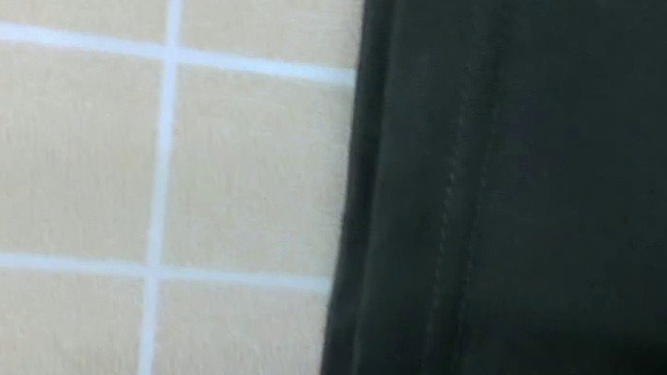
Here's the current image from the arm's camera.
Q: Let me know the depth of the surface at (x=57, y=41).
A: 6.1 inches.
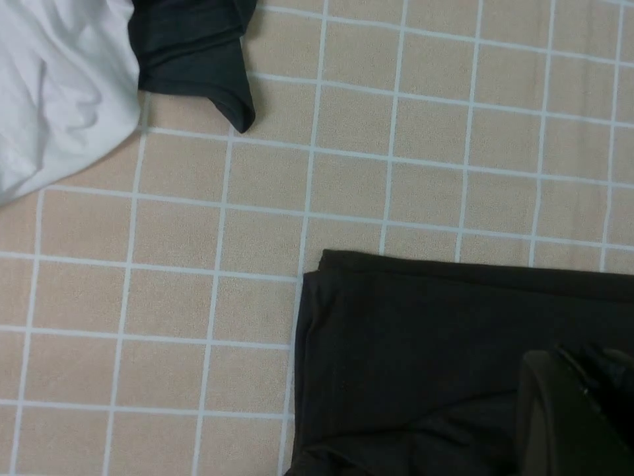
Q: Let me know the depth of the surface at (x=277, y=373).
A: 13.7 inches.
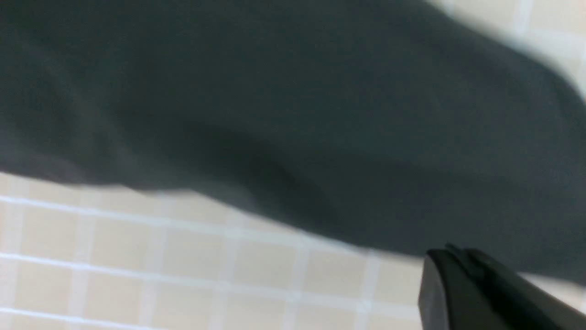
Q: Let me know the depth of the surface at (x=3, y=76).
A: 10.2 inches.
